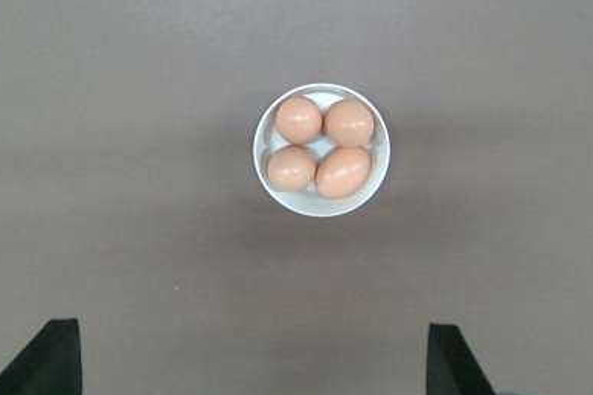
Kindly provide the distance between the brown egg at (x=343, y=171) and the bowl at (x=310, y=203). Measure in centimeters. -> 4.8 cm
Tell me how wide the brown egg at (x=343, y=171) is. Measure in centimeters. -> 4.5 cm
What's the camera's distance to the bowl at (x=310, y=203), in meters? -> 0.534 m
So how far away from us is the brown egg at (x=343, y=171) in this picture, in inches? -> 20.1 in
